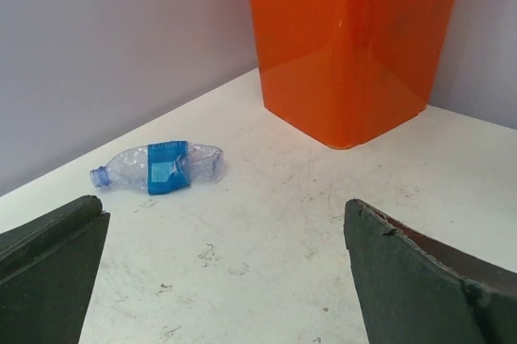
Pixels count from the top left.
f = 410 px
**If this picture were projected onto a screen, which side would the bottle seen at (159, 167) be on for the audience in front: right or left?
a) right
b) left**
b)

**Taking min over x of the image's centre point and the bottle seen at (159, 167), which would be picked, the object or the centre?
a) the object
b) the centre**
a)

